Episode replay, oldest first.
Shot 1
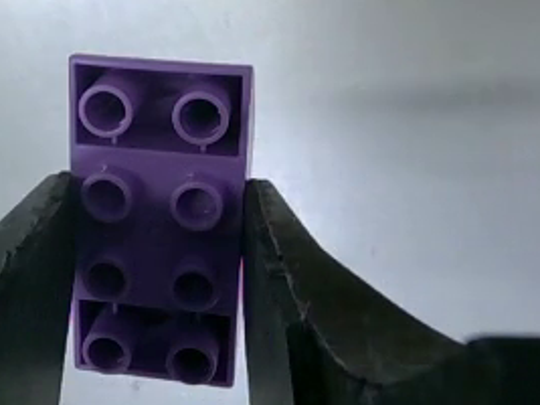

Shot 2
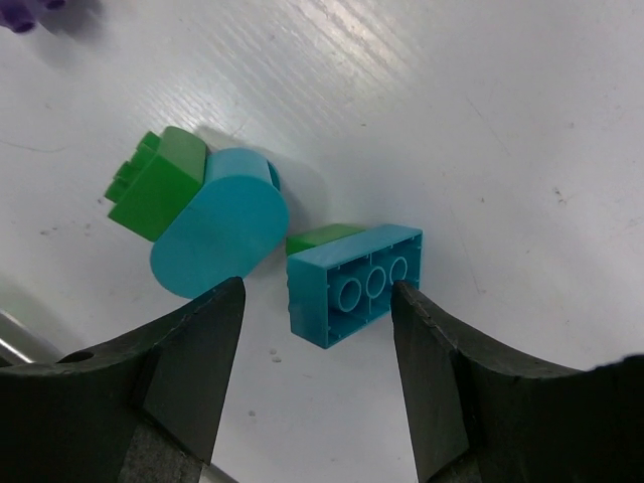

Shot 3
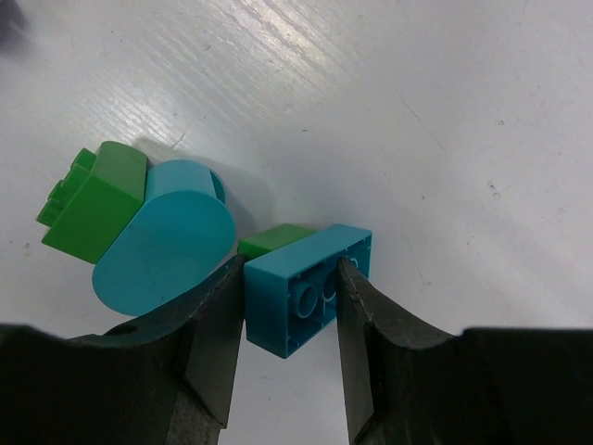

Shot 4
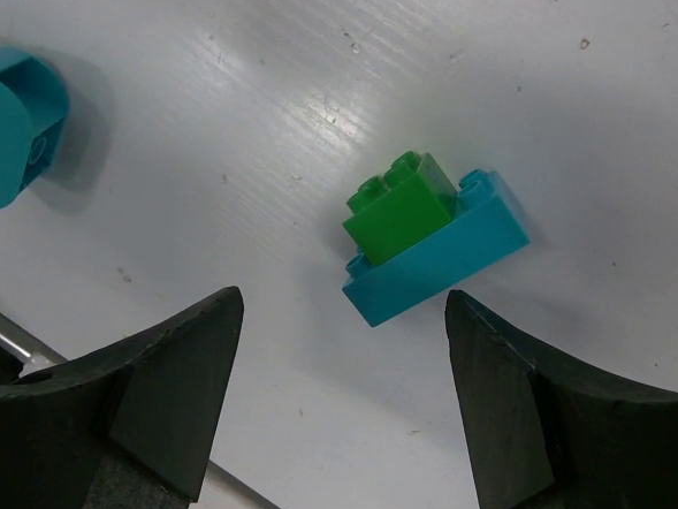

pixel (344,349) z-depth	212 mm
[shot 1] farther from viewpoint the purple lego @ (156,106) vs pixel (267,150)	pixel (267,150)
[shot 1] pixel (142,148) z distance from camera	136 mm
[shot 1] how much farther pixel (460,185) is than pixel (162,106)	118 mm
